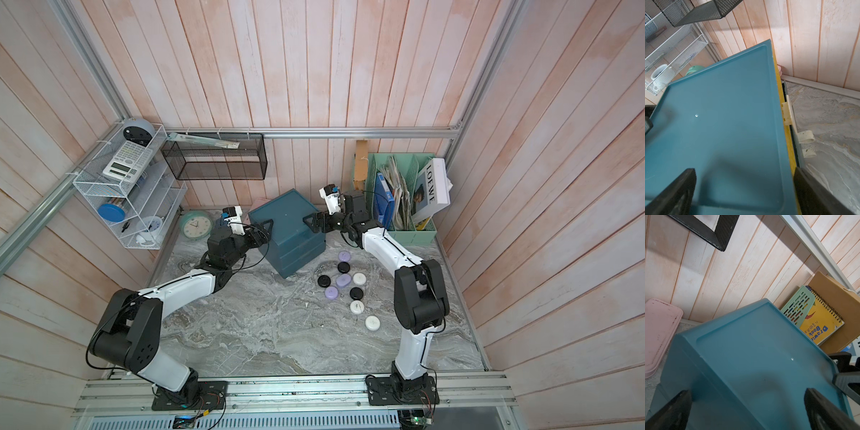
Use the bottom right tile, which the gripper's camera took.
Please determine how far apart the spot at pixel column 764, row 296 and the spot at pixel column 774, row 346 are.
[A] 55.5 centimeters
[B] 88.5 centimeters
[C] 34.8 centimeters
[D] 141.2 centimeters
C
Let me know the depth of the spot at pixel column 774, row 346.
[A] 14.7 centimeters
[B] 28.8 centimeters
A
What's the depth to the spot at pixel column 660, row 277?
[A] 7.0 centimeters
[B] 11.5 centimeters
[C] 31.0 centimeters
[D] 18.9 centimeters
C
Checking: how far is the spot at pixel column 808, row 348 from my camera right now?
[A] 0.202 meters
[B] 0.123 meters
A
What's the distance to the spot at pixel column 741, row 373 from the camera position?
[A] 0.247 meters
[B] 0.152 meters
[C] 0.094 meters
C
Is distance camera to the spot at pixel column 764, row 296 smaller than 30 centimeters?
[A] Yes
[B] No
B
